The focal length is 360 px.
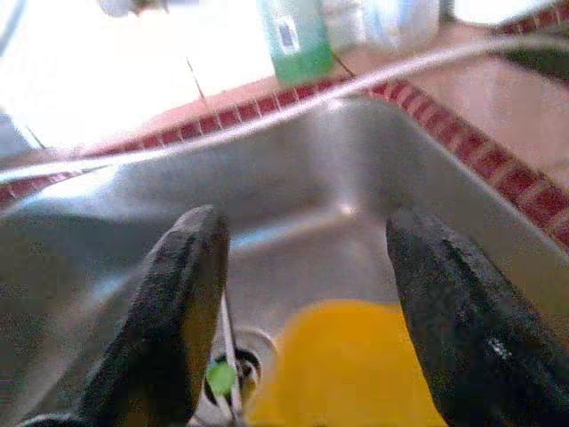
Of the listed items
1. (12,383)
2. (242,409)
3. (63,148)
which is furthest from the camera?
(63,148)

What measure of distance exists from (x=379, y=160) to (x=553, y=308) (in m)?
0.175

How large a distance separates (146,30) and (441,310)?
375mm

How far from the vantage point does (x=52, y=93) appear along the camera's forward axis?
362mm

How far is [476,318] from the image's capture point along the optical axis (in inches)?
2.35

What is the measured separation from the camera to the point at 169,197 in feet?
1.109

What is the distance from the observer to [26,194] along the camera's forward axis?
0.326 metres

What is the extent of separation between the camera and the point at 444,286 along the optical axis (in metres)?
0.068

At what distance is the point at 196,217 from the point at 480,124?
0.225 m

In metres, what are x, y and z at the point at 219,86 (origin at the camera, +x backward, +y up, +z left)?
(-0.384, 0.133, 0.071)

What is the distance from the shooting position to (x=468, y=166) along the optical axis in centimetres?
21.6

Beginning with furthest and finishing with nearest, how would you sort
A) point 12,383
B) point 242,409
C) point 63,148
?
1. point 63,148
2. point 12,383
3. point 242,409

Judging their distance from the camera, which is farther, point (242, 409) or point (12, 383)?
point (12, 383)

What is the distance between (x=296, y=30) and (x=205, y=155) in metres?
0.137

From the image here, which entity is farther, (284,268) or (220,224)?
(284,268)

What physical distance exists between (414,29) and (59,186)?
350 millimetres

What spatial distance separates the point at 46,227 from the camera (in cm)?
33.5

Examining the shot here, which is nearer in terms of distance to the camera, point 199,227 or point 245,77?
point 199,227

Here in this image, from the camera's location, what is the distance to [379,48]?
13.17 inches

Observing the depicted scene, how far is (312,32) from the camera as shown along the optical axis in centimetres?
31.7

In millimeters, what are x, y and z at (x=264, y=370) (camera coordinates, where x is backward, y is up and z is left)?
(-304, -137, 17)

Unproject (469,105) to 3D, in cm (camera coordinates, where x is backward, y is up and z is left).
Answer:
(-26.4, 7.8, -13.9)

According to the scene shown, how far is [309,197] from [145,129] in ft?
0.611
